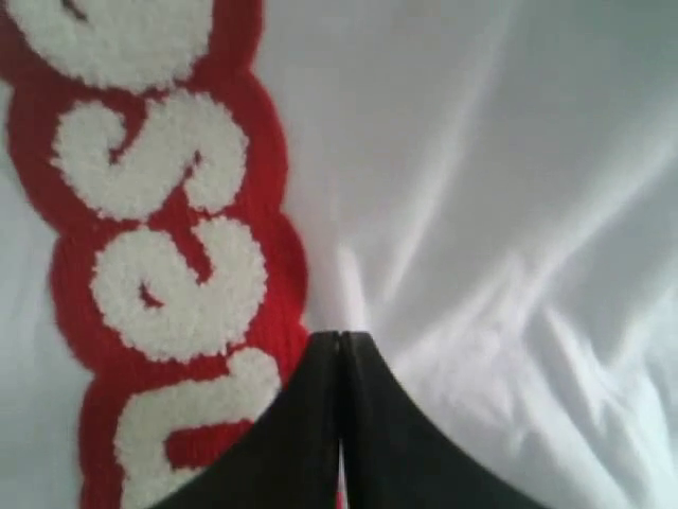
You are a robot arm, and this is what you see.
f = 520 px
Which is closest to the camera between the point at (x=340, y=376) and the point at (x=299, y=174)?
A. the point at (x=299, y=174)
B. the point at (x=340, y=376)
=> B
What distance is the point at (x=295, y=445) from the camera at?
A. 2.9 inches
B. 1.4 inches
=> A
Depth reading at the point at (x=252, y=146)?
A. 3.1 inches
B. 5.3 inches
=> B
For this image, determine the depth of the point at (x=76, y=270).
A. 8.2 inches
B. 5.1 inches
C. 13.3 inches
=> B
